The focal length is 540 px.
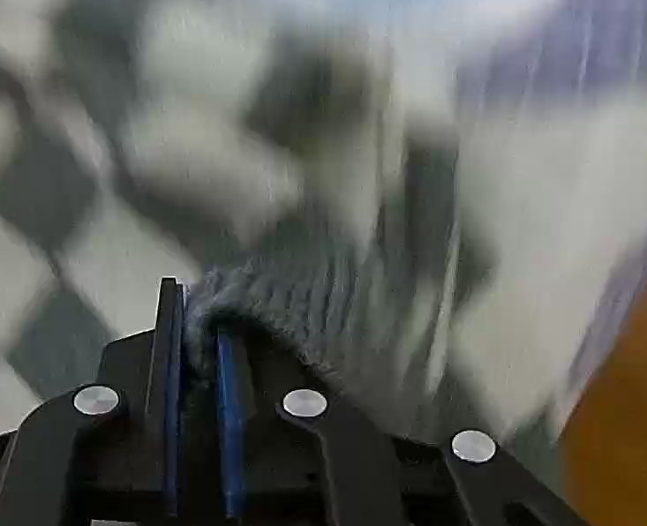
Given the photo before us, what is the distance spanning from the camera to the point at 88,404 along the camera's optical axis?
74 mm

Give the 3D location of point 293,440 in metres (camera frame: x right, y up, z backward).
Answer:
(-0.003, -0.026, -0.078)

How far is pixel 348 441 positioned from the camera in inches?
2.93

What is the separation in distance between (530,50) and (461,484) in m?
0.152

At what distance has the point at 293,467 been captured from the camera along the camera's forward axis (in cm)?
7.3

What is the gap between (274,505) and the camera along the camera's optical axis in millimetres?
69

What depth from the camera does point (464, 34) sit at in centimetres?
18.2

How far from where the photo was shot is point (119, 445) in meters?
0.072

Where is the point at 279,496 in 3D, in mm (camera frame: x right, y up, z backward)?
(-4, -31, -69)

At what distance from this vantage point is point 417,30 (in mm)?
189

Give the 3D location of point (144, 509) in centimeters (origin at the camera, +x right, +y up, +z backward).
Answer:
(-2.2, -3.4, -6.6)

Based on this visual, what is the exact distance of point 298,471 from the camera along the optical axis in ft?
0.238

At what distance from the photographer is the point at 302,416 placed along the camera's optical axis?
0.079 meters
